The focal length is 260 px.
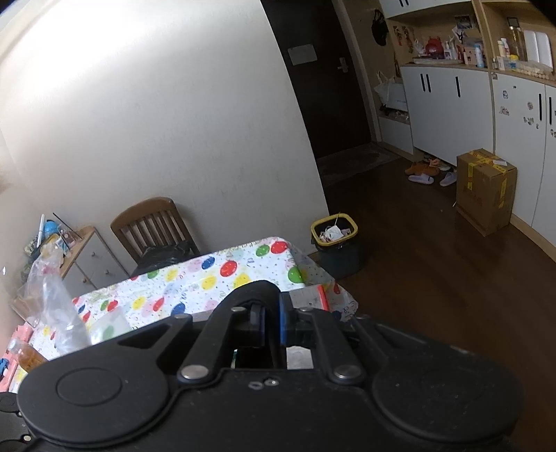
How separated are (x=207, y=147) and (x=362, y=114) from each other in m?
2.210

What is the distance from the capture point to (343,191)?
2142 millimetres

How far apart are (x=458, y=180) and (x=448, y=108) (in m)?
0.574

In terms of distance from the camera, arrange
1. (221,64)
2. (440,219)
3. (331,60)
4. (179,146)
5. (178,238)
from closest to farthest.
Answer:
(221,64) < (179,146) < (178,238) < (440,219) < (331,60)

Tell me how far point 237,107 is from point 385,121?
1.994m

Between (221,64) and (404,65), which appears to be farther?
(404,65)

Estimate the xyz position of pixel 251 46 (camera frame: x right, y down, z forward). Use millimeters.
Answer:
(-93, -846, 919)

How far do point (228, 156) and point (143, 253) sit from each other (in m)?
0.696

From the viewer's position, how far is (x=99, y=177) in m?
1.099

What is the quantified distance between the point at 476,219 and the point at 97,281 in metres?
2.217

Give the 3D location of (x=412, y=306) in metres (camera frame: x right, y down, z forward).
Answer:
(0.686, 0.340, 1.100)

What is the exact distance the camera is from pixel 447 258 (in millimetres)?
1228

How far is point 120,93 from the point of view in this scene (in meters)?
0.917

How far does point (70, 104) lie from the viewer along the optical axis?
0.864 m

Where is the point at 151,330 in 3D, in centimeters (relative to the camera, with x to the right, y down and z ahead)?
(-4.1, 3.2, 7.7)

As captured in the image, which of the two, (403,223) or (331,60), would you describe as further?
(331,60)

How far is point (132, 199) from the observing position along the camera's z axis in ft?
3.939

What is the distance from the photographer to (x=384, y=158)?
2425 mm

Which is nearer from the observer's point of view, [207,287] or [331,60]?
[207,287]

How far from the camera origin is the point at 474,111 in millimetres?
1134

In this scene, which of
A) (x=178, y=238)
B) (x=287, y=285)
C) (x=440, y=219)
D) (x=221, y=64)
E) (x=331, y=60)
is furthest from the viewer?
(x=331, y=60)

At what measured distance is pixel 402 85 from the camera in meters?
1.918

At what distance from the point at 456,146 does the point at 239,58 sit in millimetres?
1614
